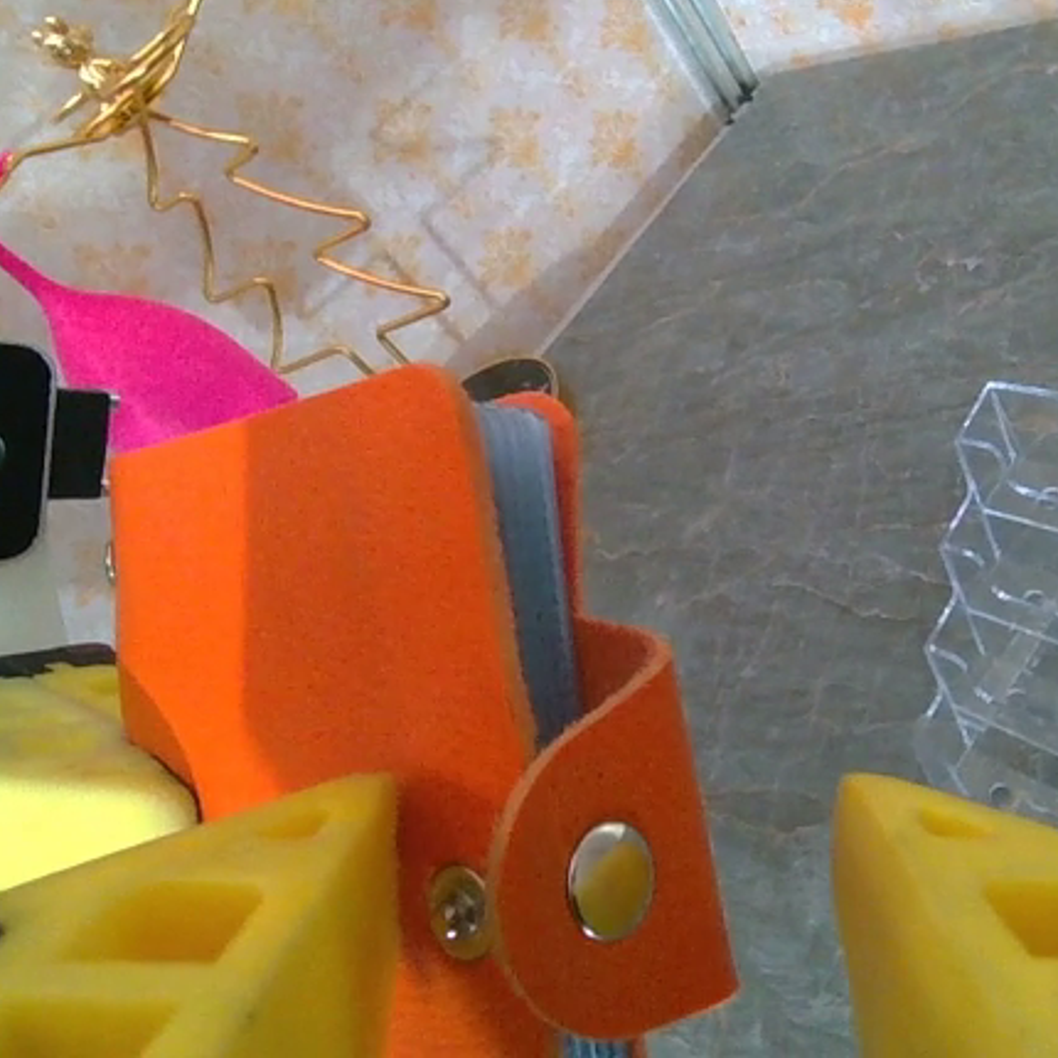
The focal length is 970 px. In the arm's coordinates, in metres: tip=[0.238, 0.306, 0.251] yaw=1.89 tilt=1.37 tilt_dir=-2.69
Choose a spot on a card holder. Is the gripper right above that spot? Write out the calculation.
Card holder: at (296, 618)
Spot straight below the gripper: (626, 821)
Gap right in the image ≈ -0.025 m
Gap up in the image ≈ 0.019 m
Image right, in the arm's axes = (cos(yaw), sin(yaw)) = (cos(1.89), sin(1.89)) = (-0.314, 0.949)
Image up, in the arm's axes = (-sin(yaw), cos(yaw)) = (-0.949, -0.314)
Move = gap right · image right + gap up · image up = -0.025 · (-0.314, 0.949) + 0.019 · (-0.949, -0.314) = (-0.010, -0.030) m
Goal = tip + move = (0.238, 0.306) + (-0.010, -0.030) = (0.228, 0.276) m
Length of the move = √((-0.010)² + (-0.030)²) = 0.032 m
Lined up (within 0.02 m)? 0.032 ≥ 0.02, so no
